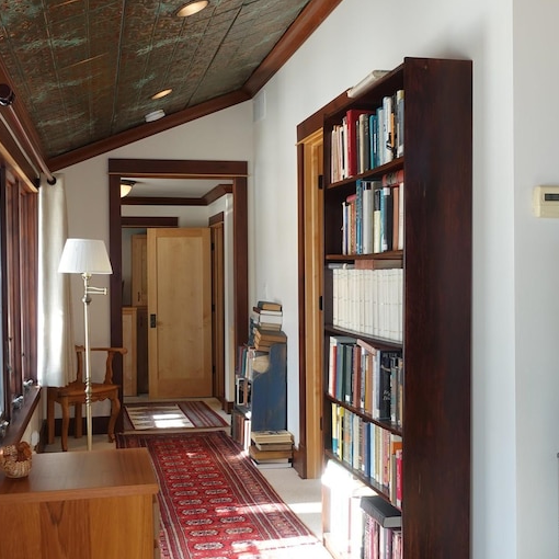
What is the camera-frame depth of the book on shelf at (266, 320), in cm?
571.9
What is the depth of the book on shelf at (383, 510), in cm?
296.3
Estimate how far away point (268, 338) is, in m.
5.48
